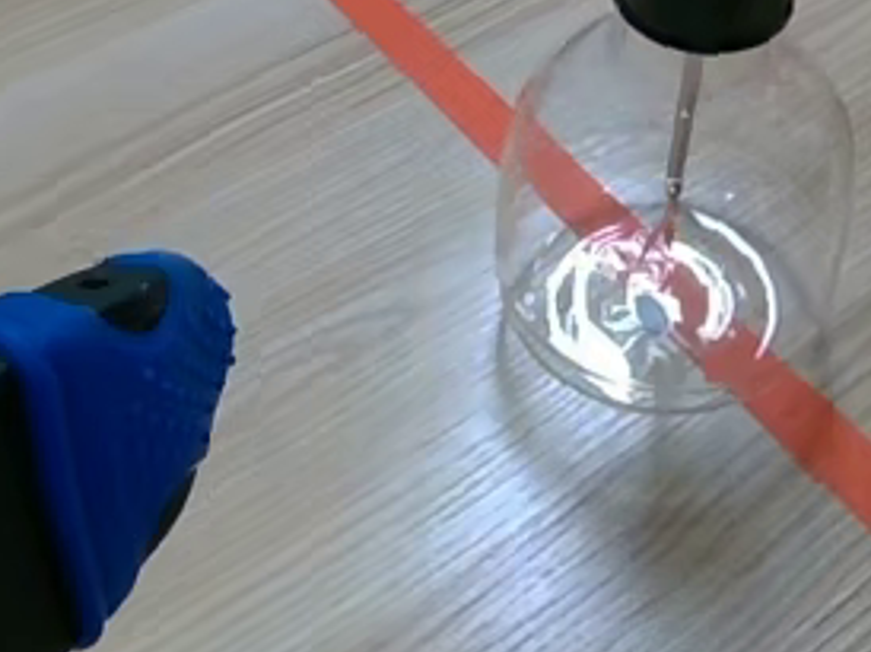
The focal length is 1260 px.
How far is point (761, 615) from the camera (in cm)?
31.0
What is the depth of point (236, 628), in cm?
31.1
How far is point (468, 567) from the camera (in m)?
0.319
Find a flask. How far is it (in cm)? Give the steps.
Pixel: (681, 141)
Opposite edges: (522, 98), (837, 98)
Size in the image = 837 - 522 = 315 px
Physical size ≈ 7.7 cm
Depth = focal length × physical size / size in the image = 1260 × 7.7 / 315 = 30.8 cm
